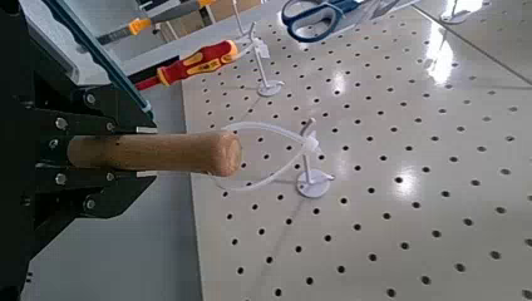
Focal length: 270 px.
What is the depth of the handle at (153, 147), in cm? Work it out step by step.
Actual span ≈ 1.4 cm
Endpoints: (153, 134), (153, 169)
Apparent span = 169 - 134 = 35 px
Distance = focal length * actual span / apparent span = 270 * 1.4 / 35 = 10.8 cm
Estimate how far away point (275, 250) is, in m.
0.256
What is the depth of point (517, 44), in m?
0.331
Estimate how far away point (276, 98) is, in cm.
38.3
